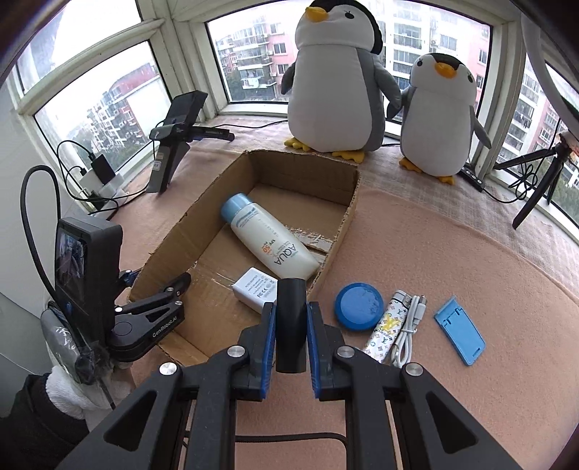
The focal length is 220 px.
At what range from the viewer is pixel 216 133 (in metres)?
0.37

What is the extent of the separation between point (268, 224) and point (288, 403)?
189mm

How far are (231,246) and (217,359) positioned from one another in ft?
0.71

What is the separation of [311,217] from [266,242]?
0.07 m

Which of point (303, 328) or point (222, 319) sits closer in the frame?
point (303, 328)

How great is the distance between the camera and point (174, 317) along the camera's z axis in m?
0.18

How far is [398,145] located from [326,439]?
0.47 metres

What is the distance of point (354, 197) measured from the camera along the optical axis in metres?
0.21

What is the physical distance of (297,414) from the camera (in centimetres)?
16.9

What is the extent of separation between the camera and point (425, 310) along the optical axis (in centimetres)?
20.4

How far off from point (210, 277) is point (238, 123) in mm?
432

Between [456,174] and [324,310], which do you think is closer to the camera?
[324,310]

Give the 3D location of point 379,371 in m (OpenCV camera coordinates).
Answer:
(0.033, 0.045, 0.070)

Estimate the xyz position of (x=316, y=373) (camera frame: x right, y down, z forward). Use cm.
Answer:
(0.9, 4.4, 7.2)

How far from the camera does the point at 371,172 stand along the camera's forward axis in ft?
1.08

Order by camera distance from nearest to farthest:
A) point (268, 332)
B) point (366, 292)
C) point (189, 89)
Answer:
point (268, 332), point (366, 292), point (189, 89)

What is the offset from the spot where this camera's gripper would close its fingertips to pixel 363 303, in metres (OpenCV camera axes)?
(0.070, 0.014, 0.078)

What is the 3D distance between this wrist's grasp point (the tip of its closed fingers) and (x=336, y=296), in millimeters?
110

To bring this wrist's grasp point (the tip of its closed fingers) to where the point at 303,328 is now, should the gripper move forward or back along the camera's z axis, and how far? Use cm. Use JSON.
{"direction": "back", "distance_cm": 1.9}

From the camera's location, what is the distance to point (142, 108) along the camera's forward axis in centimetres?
41.3

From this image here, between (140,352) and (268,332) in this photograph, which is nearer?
(268,332)

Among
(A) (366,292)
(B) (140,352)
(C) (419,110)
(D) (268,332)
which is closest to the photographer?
(D) (268,332)

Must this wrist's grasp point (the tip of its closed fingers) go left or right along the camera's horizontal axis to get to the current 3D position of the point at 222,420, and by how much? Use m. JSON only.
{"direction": "left", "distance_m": 0.020}

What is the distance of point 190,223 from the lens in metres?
0.25

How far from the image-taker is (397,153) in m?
0.35

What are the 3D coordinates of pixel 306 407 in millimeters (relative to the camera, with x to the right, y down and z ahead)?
(15, 146, 172)

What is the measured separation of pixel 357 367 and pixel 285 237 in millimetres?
182
